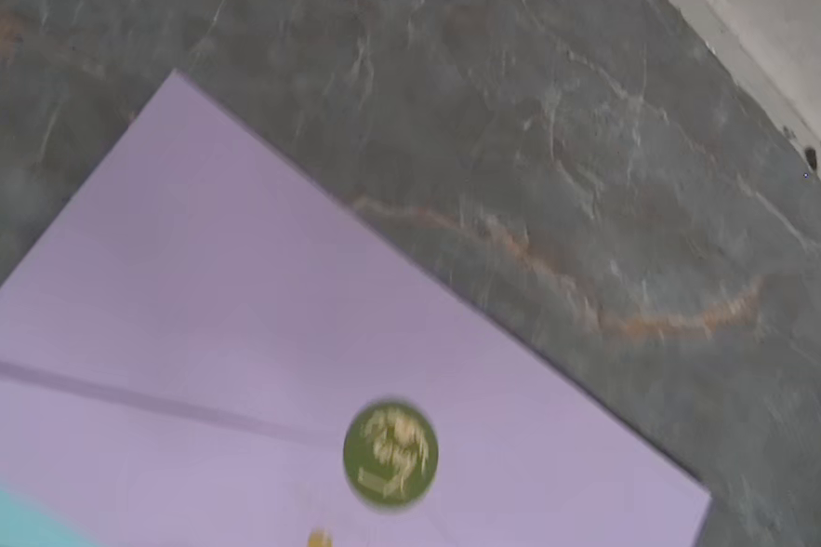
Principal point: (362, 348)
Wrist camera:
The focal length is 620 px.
Prompt: Tell me the x, y and z of the lilac envelope as seen from the camera, in inches, with x right, y down, z forward.
Response: (-0.8, 0.1, 7.2)

Prompt: In the camera's frame, with x right, y down, z forward, what is the (x, y, z) position of the round green sticker in inches?
Response: (0.3, 1.4, 7.5)

